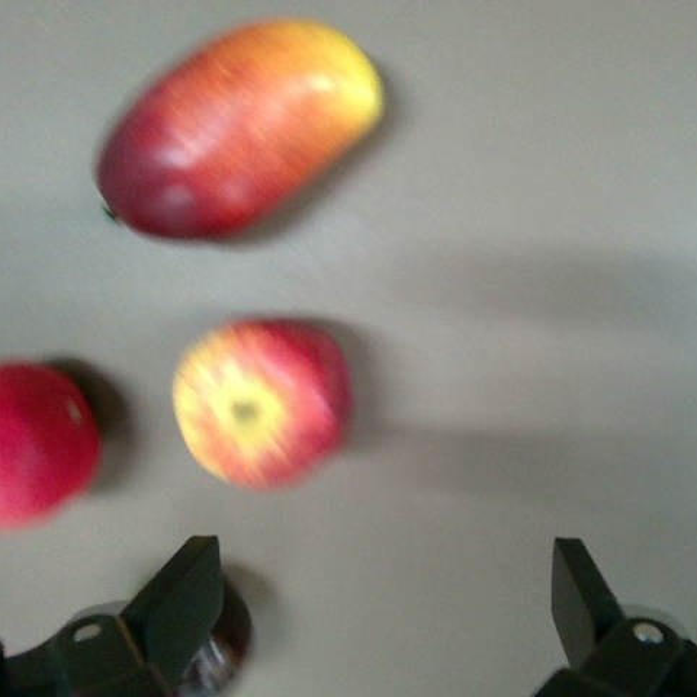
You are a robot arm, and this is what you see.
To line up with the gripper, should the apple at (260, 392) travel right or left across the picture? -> Right.
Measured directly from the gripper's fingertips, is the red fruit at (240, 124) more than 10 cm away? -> Yes.
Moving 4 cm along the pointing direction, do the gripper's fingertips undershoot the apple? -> Yes.
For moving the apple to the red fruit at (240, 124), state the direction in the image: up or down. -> Up.
